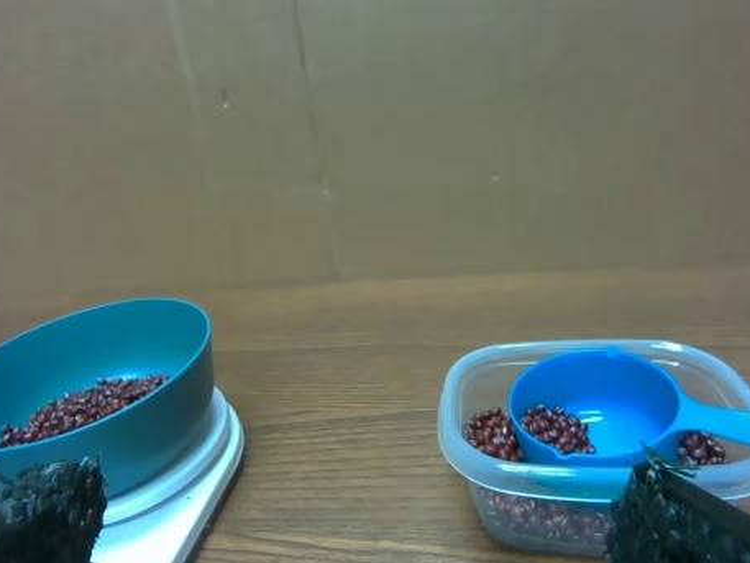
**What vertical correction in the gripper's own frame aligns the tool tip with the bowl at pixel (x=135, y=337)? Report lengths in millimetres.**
down: 131 mm

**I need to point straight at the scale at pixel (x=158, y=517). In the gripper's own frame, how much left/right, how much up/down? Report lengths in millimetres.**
left: 124 mm, down: 180 mm

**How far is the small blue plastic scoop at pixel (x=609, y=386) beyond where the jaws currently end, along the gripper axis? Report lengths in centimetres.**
approximately 19.6 cm

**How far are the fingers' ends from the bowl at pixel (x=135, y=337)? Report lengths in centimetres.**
approximately 36.4 cm

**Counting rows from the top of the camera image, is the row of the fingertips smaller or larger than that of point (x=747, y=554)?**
smaller

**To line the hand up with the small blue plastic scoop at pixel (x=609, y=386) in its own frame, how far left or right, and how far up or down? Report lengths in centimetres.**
right: 14.4 cm, down: 11.2 cm

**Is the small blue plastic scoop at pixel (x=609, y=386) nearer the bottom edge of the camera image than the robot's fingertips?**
no

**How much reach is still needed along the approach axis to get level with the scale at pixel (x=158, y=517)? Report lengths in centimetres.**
approximately 15.7 cm

